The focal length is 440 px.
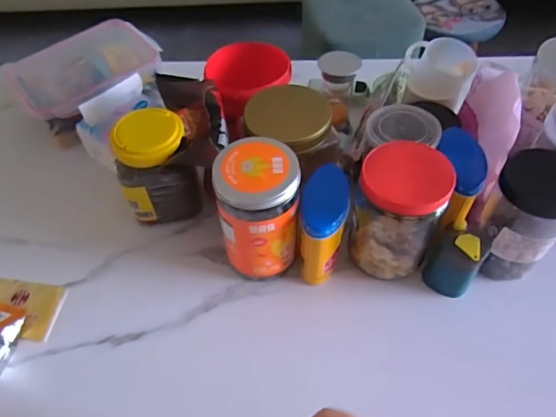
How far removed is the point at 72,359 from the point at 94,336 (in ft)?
0.14

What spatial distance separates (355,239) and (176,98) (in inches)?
12.00

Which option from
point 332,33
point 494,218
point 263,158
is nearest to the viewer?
point 263,158

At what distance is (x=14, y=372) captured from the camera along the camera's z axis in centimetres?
50.9

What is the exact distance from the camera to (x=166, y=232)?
2.108 feet

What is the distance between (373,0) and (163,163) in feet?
3.07

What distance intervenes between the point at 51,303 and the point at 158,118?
11.16 inches

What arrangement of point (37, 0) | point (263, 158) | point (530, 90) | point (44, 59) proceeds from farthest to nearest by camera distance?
point (37, 0) > point (44, 59) > point (530, 90) > point (263, 158)

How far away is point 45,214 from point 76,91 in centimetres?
22.4

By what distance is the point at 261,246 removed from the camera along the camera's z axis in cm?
51.9

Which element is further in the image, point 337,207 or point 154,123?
point 154,123

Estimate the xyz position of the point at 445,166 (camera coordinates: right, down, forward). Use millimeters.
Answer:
(176, -45, 482)

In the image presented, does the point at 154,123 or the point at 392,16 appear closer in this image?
the point at 154,123

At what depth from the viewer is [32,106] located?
2.314ft

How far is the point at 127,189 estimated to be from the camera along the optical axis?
0.58m

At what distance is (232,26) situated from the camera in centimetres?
175.0

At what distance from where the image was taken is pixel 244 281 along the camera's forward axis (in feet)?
1.93

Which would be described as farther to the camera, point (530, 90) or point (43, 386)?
point (530, 90)

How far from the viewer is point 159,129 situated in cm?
56.1

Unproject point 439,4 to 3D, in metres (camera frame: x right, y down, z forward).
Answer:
(0.512, -0.652, 1.457)

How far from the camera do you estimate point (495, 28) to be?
1.39 metres

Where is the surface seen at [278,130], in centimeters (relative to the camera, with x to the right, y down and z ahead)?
(0.0, -9.8, 55.4)

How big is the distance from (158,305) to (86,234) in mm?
169
